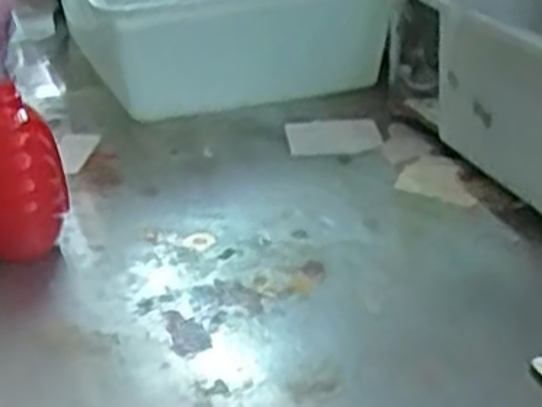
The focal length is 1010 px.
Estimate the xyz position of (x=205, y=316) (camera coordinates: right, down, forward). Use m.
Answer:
(-0.051, 0.088, 0.790)

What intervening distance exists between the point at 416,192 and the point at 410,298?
0.651 ft

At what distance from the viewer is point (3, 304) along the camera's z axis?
0.812 m

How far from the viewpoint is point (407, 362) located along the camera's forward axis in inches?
28.18

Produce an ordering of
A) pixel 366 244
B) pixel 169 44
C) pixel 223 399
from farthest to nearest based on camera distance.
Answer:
pixel 169 44 > pixel 366 244 > pixel 223 399

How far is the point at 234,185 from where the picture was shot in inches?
39.17

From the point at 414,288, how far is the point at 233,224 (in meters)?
0.196

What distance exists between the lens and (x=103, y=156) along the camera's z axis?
1054 mm

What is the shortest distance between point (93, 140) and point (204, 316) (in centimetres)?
37.3

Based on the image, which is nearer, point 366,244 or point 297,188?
point 366,244

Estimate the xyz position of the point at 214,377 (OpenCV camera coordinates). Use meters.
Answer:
(-0.041, 0.124, 0.720)

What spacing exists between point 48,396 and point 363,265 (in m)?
0.293

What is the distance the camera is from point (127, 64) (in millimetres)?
1073

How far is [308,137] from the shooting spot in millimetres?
1083

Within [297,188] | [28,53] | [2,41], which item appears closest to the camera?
[2,41]

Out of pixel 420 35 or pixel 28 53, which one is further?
pixel 28 53

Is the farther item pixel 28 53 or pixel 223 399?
pixel 28 53

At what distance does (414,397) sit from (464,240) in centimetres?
23.9

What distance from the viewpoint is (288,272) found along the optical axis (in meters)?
0.848

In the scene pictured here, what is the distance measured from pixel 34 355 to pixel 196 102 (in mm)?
488

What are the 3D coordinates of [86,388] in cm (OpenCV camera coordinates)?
(-13.0, 13.0, 70.2)

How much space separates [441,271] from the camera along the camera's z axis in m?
0.839

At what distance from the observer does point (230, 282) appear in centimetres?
83.3
